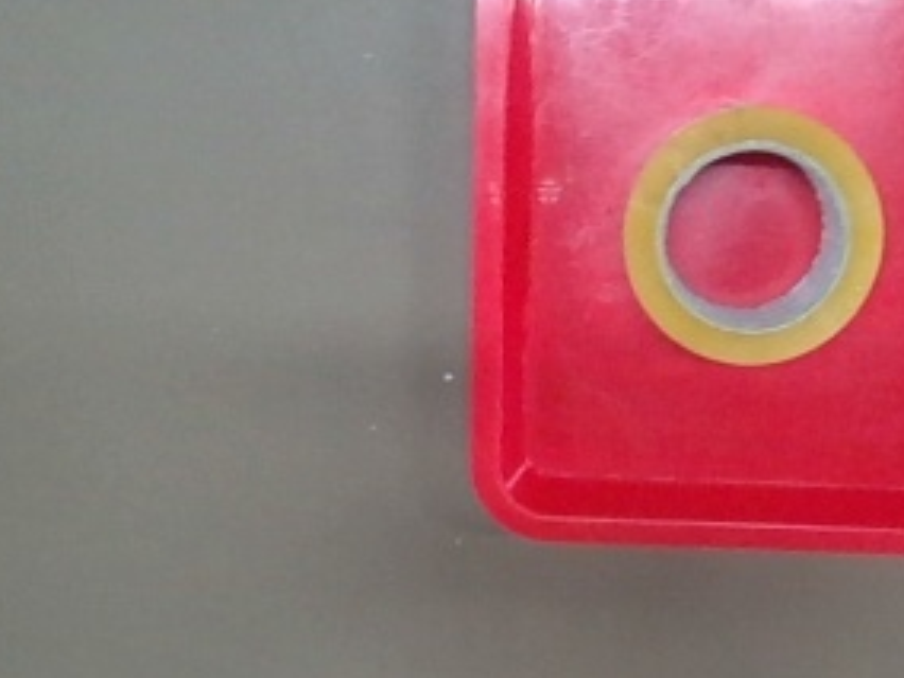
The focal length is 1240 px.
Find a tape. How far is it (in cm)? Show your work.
Position in the image: (781, 329)
Endpoints: (625, 235), (883, 235)
Apparent size = 883 - 625 = 258 px
Physical size ≈ 11.3 cm
Distance = focal length * physical size / apparent size = 1240 * 11.3 / 258 = 54.3 cm
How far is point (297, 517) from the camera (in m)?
0.619
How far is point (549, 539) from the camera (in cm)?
58.8
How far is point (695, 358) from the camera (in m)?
0.593
